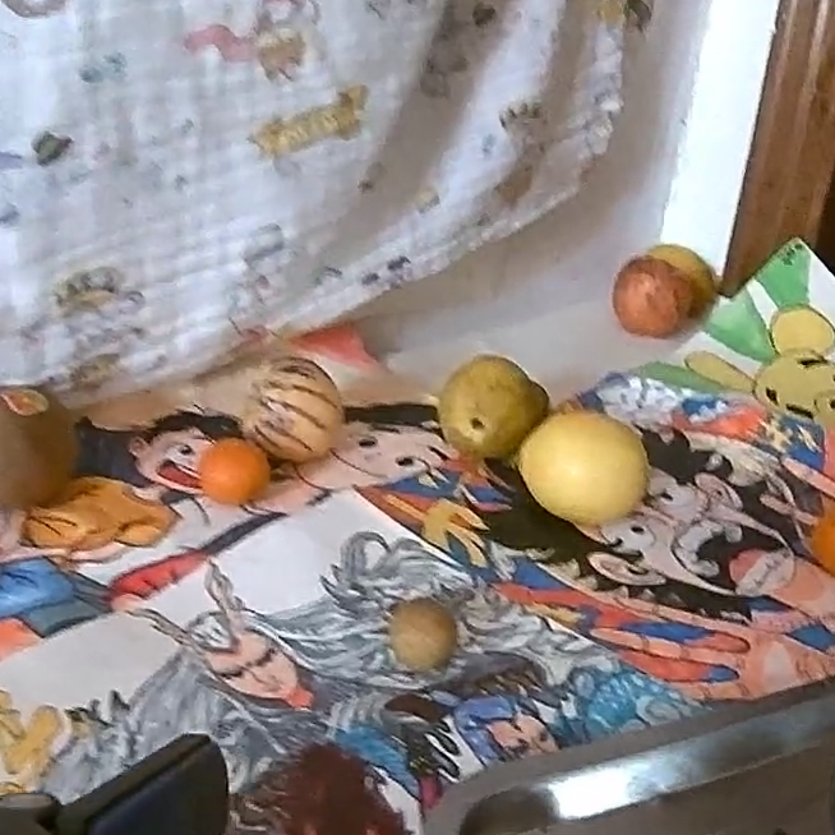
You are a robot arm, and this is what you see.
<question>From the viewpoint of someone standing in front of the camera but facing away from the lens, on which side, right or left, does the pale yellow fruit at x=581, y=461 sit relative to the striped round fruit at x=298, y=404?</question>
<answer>right</answer>
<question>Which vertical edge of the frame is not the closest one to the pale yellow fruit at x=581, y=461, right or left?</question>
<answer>left</answer>
